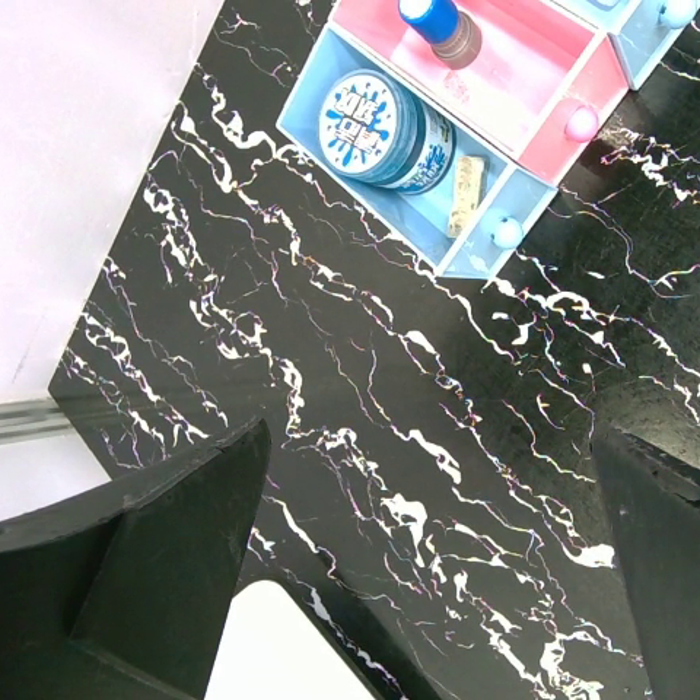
The pink bin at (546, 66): nearer than 60 cm to the end effector's fingertips? (yes/no) -> yes
